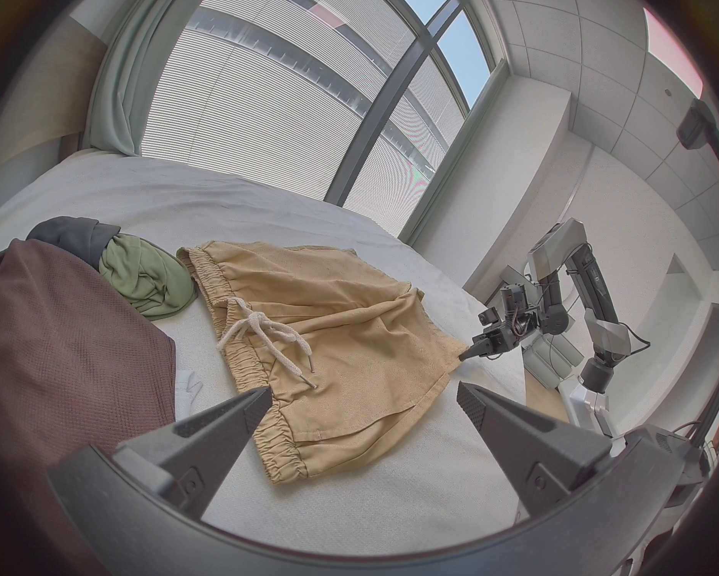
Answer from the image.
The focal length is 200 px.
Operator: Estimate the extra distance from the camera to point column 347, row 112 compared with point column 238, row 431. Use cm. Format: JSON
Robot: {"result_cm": 102.5}
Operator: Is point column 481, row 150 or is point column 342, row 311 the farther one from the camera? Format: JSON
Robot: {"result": "point column 481, row 150"}
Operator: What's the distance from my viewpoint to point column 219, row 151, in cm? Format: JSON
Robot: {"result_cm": 79.7}
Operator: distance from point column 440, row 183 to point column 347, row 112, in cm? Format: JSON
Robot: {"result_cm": 118.2}
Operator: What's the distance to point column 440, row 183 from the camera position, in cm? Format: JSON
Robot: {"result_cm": 182.0}
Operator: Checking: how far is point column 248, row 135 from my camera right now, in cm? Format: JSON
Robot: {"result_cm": 83.9}
